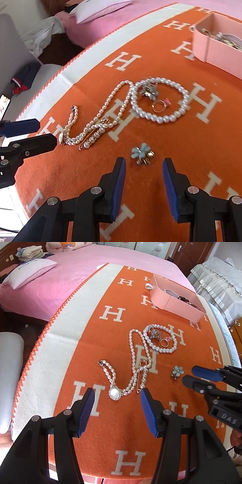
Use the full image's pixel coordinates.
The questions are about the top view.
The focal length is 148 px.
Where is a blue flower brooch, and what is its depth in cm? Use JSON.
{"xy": [142, 151], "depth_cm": 14.8}
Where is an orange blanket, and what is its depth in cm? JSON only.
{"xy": [221, 144], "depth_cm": 14.9}
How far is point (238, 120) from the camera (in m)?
0.157
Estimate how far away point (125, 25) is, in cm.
30.9
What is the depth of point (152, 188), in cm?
14.0
